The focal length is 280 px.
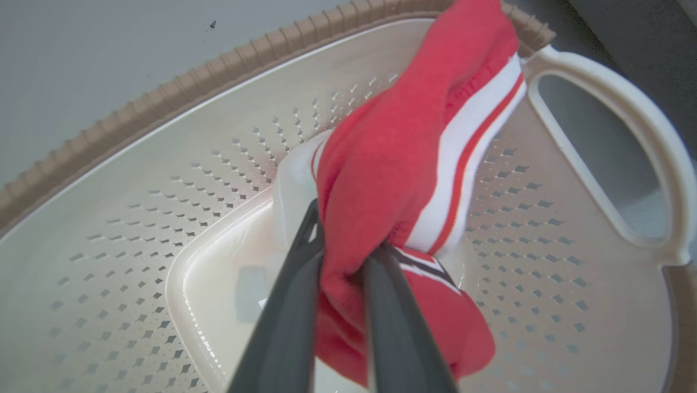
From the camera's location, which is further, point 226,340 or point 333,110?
point 226,340

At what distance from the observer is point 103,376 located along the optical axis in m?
0.15

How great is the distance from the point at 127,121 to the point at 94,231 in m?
0.07

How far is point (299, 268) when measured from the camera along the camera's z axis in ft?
0.23

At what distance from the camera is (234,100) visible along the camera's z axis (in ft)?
0.40

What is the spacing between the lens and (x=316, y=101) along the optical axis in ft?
0.52

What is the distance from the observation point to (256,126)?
0.492 ft

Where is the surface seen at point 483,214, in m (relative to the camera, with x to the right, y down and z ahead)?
(0.103, 0.014, 0.211)

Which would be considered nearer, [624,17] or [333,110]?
[333,110]

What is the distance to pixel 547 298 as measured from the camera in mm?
176

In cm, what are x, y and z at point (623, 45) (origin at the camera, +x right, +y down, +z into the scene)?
(24.8, -13.5, 22.9)

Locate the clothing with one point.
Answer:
(405, 161)

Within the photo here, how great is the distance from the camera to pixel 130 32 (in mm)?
263

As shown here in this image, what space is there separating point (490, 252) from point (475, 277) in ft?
0.10

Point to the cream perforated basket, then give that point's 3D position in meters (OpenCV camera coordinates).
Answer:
(156, 97), at (-0.075, -0.039, 0.105)

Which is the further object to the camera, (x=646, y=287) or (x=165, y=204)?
(x=165, y=204)

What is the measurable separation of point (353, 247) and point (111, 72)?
1.079ft

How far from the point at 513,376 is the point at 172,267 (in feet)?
0.83

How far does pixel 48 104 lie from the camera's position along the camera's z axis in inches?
9.79
